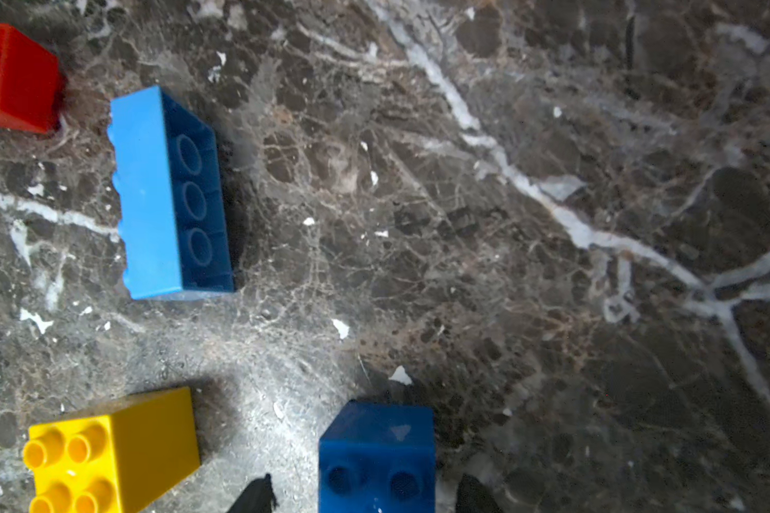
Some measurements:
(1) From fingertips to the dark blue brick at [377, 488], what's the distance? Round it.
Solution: Around 1cm.
